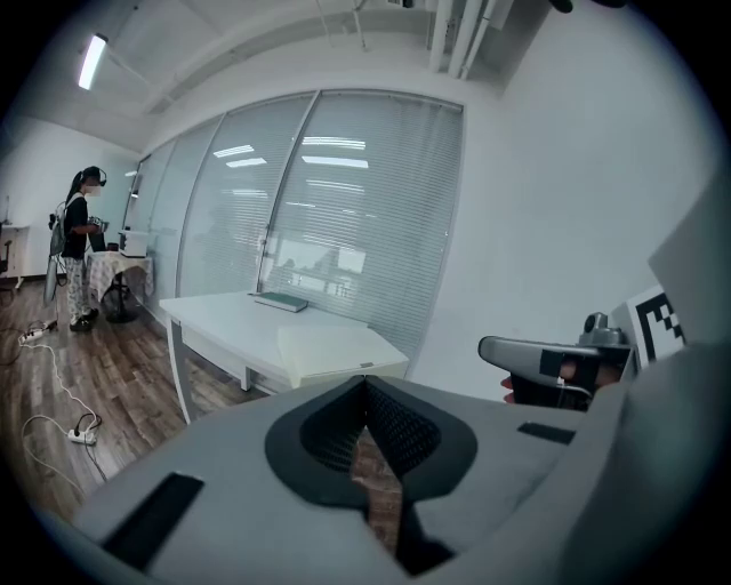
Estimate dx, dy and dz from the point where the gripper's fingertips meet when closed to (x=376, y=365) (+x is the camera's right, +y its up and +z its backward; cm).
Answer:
(1.6, -12.8, -29.4)

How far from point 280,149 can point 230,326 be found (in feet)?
3.985

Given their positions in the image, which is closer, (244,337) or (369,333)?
(244,337)

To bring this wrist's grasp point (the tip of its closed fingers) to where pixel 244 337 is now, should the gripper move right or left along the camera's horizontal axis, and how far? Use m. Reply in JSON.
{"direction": "left", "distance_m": 0.374}

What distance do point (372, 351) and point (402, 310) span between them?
493 millimetres

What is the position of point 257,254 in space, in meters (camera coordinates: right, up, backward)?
(-0.708, 0.241, -1.001)

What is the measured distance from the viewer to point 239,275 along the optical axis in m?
1.033

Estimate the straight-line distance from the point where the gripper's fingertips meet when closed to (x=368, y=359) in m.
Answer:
0.335

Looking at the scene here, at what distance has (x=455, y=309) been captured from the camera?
861mm

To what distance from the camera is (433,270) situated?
0.890 metres

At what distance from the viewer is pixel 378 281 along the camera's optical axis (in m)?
0.935

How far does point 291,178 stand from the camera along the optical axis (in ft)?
3.113

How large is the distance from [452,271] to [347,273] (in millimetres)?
569

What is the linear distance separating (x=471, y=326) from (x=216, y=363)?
188.1cm

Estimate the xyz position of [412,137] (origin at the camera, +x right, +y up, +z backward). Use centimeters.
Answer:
(28.9, 96.1, -84.6)

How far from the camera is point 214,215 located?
3.384 ft

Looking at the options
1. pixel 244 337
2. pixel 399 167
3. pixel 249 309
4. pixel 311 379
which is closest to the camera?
pixel 311 379

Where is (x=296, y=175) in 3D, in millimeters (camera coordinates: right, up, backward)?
(-451, 748, -944)

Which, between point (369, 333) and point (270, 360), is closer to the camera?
point (270, 360)

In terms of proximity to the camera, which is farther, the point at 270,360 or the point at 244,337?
the point at 244,337

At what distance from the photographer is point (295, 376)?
30.7 centimetres

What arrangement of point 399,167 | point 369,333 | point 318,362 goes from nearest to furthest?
point 318,362, point 369,333, point 399,167

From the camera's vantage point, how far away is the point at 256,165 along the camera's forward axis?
0.961 metres

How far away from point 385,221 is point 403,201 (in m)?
0.154

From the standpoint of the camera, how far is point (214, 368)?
107.1 cm

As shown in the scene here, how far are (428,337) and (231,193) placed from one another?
1.685 m

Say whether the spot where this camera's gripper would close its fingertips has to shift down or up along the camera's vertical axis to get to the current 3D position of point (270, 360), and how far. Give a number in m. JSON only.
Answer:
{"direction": "down", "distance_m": 0.121}
